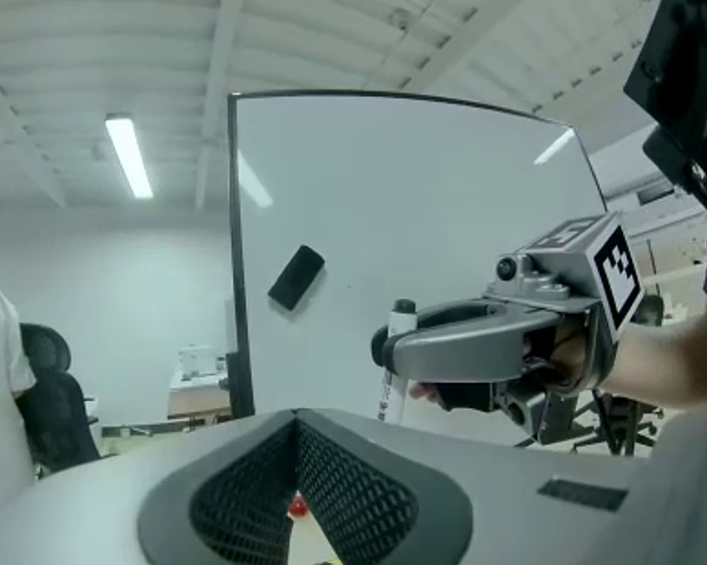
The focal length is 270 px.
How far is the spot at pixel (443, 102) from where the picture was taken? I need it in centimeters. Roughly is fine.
67 cm

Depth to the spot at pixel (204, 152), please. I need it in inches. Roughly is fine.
84 in

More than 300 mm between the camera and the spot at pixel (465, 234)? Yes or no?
Yes

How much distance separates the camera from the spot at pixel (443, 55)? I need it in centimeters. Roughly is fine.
170 cm

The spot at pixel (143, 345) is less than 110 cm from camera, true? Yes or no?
No

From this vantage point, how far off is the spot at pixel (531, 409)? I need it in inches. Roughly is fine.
6 in

